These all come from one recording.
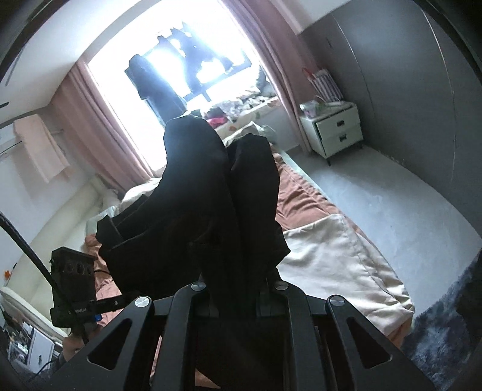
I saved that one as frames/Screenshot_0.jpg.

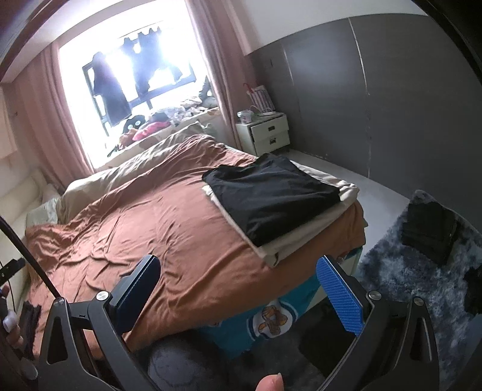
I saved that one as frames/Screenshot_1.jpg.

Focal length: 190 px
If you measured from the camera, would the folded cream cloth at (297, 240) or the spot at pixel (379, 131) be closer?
The folded cream cloth at (297, 240).

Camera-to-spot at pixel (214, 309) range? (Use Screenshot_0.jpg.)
7.7 cm.

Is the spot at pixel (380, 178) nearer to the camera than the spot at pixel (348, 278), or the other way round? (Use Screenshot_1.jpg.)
The spot at pixel (348, 278).

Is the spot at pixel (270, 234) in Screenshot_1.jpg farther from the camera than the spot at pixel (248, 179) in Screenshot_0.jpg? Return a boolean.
True

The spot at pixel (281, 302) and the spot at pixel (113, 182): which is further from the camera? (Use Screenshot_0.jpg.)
The spot at pixel (113, 182).

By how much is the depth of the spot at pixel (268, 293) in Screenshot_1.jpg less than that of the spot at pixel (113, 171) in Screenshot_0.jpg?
102.2 cm.

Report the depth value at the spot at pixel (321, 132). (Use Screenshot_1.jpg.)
155.7 cm.

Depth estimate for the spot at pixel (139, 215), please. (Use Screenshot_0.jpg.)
12.1 cm.

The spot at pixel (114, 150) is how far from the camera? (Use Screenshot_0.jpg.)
132.5 cm.

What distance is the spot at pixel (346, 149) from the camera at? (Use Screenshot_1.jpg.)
138.9 cm.

